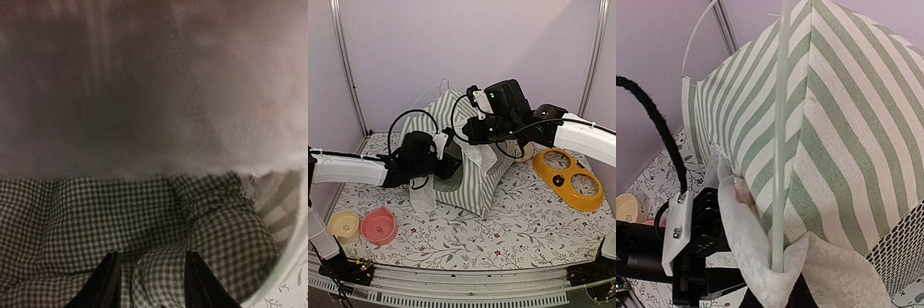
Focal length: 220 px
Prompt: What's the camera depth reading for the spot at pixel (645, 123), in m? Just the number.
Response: 0.593

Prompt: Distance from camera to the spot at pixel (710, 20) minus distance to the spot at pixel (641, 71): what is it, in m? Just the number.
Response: 0.093

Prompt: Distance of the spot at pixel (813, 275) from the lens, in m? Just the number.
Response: 0.088

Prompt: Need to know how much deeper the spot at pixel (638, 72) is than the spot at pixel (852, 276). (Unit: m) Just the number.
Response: 0.409

